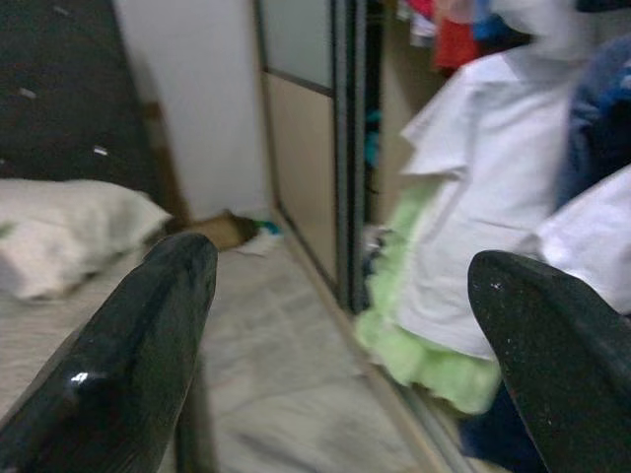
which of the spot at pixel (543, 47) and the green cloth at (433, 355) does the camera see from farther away the green cloth at (433, 355)
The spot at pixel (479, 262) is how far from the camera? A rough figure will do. approx. 10 centimeters
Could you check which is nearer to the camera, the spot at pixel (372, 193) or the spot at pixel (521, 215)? the spot at pixel (521, 215)
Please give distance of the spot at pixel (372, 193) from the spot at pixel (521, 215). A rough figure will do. approx. 45 centimeters
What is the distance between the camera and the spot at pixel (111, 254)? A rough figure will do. approx. 90 centimeters
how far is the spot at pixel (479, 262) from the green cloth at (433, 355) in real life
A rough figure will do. approx. 70 centimeters
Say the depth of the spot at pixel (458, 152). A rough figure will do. approx. 67 centimeters
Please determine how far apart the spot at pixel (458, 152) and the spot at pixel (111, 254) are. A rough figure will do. approx. 75 centimeters
